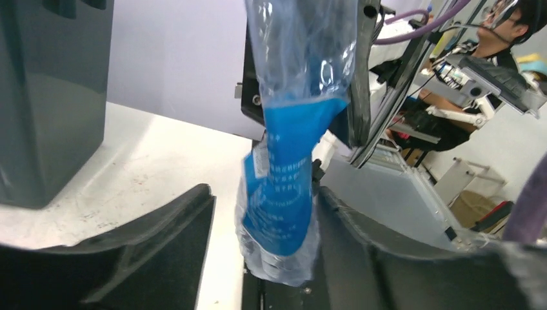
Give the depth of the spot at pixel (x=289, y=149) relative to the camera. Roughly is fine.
0.09m
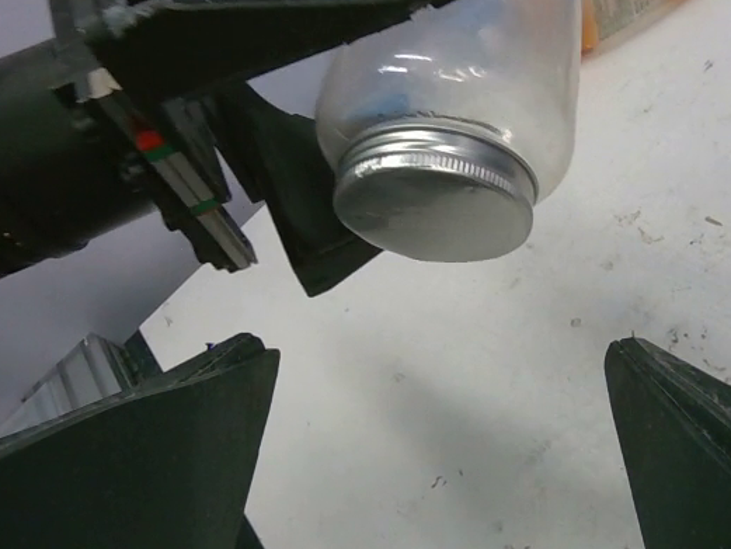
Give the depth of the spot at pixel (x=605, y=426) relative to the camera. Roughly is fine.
0.33m
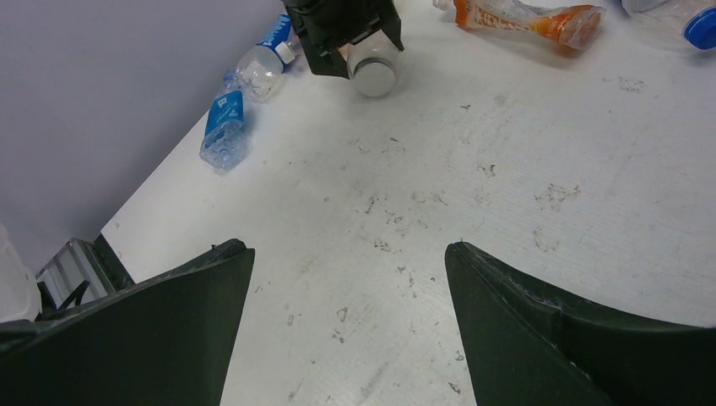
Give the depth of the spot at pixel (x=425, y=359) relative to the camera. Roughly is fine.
0.31m
